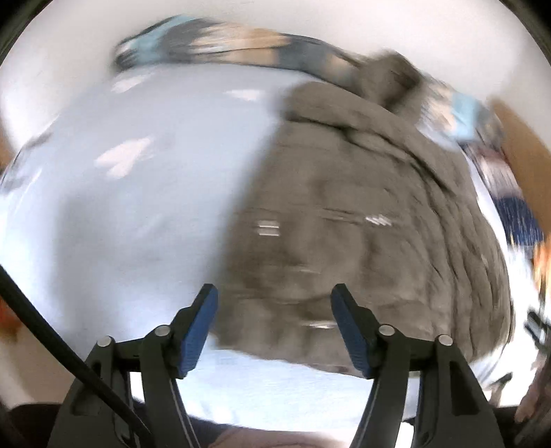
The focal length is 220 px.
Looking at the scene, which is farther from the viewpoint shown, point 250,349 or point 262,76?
point 262,76

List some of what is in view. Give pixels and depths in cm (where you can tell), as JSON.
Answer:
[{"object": "olive hooded coat", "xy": [364, 222], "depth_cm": 23.3}, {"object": "rolled patterned blanket", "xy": [214, 40]}, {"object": "bed", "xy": [137, 194], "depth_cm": 23.8}]

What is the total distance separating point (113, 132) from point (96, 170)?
111 millimetres

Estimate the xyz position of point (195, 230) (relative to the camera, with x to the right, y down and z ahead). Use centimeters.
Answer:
(-8.8, 0.7, 22.4)

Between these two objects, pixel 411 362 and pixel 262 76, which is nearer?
pixel 411 362

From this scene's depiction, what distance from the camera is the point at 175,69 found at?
517mm

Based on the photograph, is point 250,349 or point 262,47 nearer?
point 250,349

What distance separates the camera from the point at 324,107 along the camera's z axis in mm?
304

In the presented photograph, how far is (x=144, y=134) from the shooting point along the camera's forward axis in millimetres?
305

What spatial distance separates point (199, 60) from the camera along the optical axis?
568 mm

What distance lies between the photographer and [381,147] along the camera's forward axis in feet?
0.98

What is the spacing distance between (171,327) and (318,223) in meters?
0.18

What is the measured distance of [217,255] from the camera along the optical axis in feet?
0.70

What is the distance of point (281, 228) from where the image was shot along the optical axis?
205mm

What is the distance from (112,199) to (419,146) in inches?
19.22

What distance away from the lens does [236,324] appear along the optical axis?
154 millimetres

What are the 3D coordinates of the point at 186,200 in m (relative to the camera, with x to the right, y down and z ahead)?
(-0.107, -0.030, 0.244)

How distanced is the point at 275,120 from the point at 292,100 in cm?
5.5
